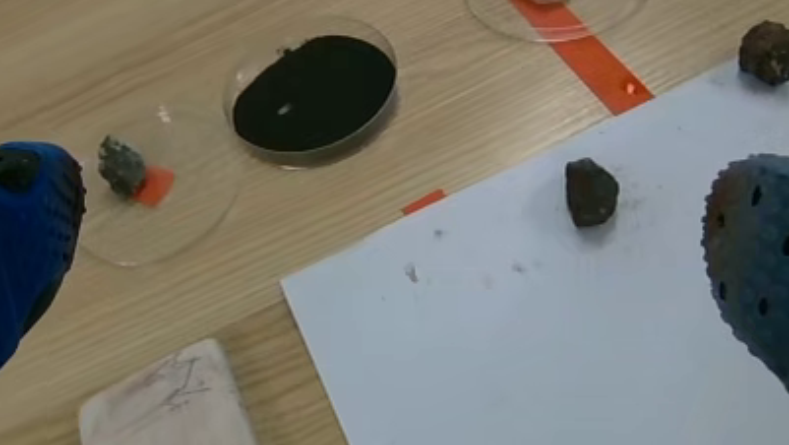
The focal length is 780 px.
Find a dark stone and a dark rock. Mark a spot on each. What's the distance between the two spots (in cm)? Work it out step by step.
Dark stone: pixel (589, 186), depth: about 30.2 cm
Dark rock: pixel (122, 166), depth: about 37.4 cm
Offset across the image: about 19.9 cm
Depth offset = 37.4 - 30.2 = 7.2 cm
Total distance = sqrt(offset across the image^2 + depth offset^2) = sqrt(19.9^2 + 7.2^2) = 21.2 cm
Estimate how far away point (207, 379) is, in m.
0.300
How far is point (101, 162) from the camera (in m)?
0.375
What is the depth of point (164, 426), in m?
0.292
